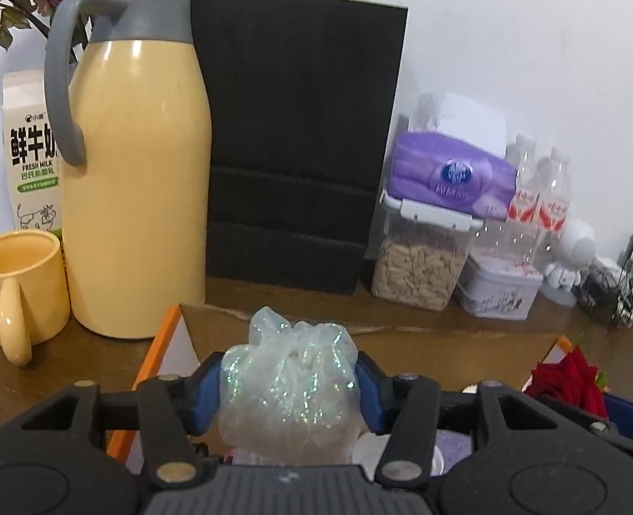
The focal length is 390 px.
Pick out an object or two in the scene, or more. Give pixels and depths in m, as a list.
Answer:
- rose (566, 380): 0.159 m
- yellow jug (133, 168): 0.251 m
- crumpled iridescent translucent pouch (293, 380): 0.129 m
- black paper bag (298, 148): 0.388 m
- milk carton (28, 153): 0.308 m
- yellow mug (20, 282): 0.235 m

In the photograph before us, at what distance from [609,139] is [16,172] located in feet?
2.723

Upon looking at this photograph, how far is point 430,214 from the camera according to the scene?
1.256 ft

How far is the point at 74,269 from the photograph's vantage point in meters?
0.280

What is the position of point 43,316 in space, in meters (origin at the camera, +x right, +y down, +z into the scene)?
(-0.232, 0.050, 0.265)

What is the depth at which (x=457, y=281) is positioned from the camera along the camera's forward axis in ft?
1.550

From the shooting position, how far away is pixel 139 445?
15.1cm

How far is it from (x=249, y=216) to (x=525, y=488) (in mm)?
393

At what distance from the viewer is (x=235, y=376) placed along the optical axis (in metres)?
0.126

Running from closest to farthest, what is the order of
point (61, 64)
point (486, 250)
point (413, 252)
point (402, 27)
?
point (61, 64)
point (402, 27)
point (413, 252)
point (486, 250)

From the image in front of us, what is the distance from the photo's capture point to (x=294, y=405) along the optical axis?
4.91 inches

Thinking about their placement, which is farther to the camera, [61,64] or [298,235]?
[298,235]

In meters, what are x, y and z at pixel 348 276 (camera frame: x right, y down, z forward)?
(0.037, 0.021, 0.439)

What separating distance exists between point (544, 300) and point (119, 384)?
57.7 centimetres

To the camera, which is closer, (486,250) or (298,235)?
(298,235)

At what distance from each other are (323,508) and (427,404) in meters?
0.045

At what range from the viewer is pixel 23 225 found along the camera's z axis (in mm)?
330

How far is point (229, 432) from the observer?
0.420 ft
